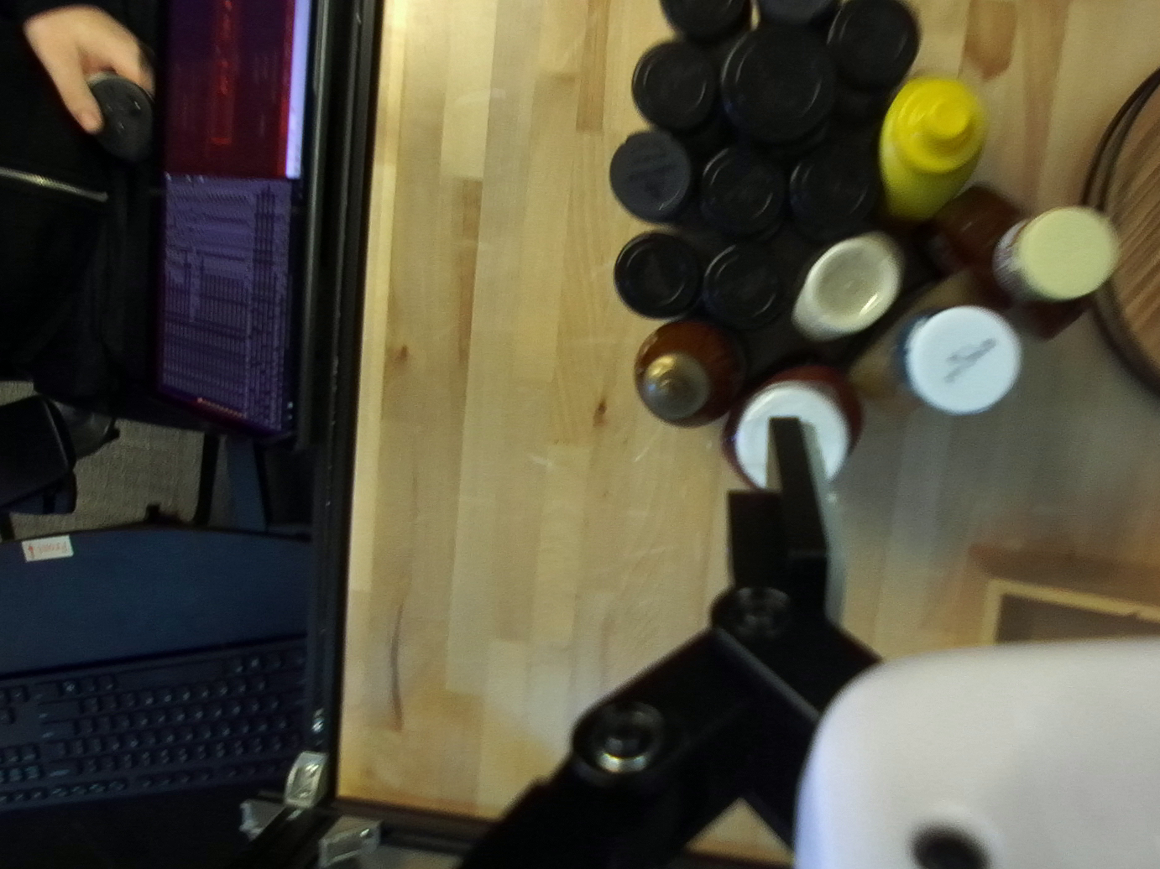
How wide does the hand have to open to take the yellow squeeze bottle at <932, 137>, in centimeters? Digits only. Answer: 4.6
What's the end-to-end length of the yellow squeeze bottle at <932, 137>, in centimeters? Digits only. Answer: 6.6
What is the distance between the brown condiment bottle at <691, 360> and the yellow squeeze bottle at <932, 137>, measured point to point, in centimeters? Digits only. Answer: 14.4
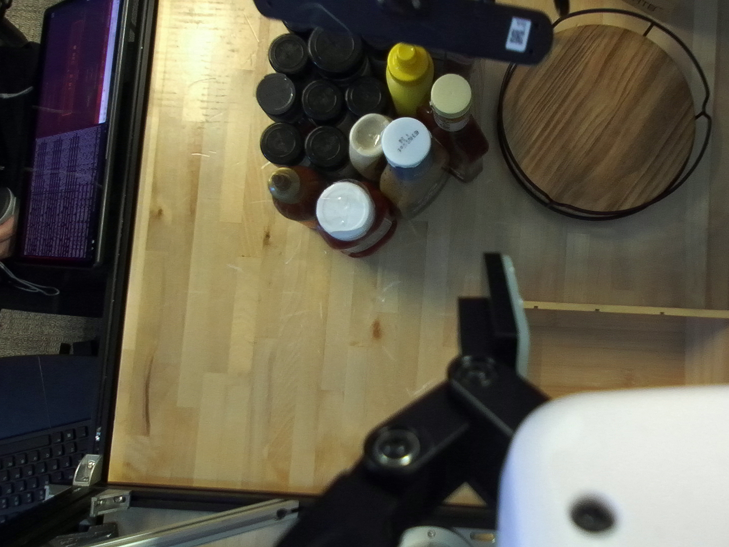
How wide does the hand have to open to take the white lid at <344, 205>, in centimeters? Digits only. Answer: 5.5
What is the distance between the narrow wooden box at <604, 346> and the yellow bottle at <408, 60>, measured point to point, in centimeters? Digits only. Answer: 38.7
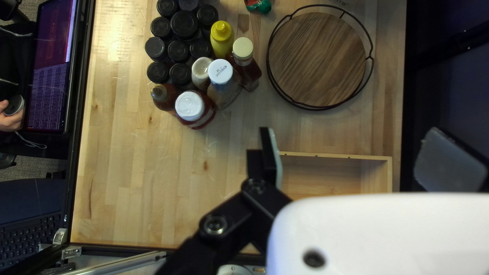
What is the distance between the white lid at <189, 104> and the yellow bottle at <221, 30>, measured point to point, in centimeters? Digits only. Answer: 15.2
